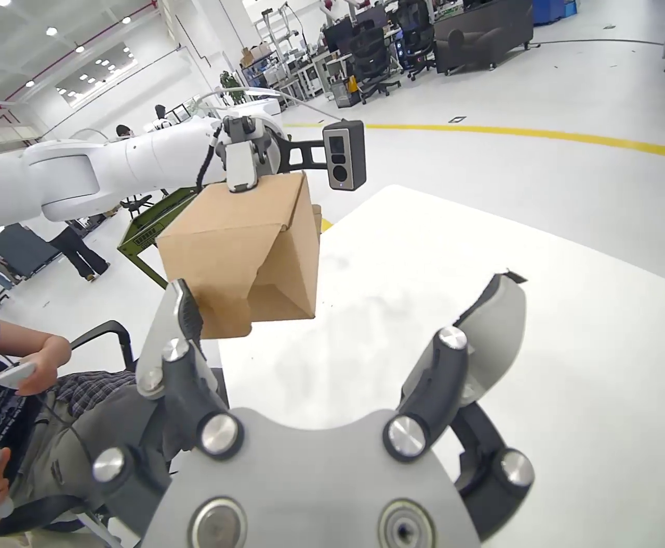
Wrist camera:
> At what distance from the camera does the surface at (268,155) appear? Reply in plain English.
It's about 243 millimeters away.
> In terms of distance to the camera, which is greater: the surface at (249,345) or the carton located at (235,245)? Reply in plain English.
The surface at (249,345) is further away.
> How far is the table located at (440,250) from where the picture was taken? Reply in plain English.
461 millimeters, roughly.
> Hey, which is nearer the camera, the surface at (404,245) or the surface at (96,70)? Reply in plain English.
The surface at (404,245) is nearer the lens.
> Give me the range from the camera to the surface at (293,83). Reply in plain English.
3951 millimeters.
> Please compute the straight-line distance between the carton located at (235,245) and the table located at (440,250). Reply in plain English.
I get 416 millimeters.
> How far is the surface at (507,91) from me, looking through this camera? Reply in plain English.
Close to 1922 millimeters.
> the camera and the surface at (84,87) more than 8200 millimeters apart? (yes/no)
no
